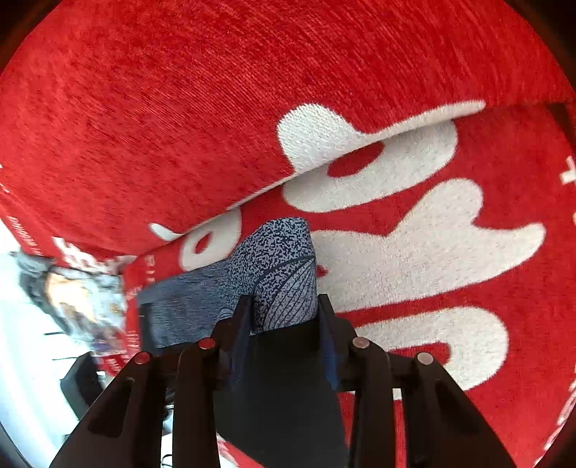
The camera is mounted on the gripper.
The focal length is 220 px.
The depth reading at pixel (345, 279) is thirteen centimetres.
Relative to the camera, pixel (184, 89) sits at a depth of eight centimetres.
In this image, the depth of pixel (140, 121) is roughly ten centimetres.
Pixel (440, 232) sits ten centimetres from the camera.
